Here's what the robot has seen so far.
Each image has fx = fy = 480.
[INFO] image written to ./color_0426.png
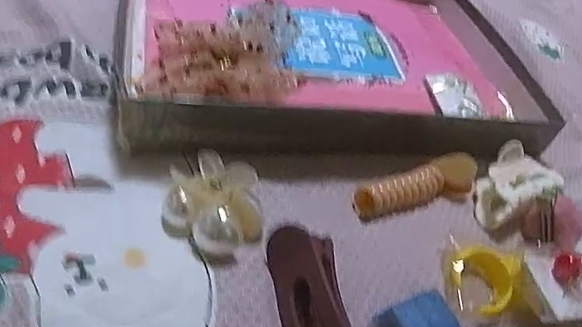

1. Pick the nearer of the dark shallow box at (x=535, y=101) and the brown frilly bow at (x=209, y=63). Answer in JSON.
{"result": "brown frilly bow"}
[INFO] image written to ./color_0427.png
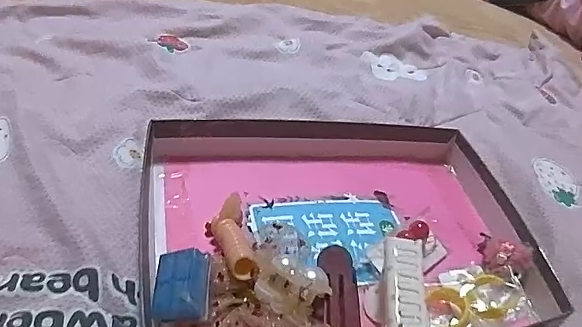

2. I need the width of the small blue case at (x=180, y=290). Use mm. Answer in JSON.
{"result_mm": 34}
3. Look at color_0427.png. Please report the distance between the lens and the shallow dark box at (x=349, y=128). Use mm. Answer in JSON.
{"result_mm": 435}
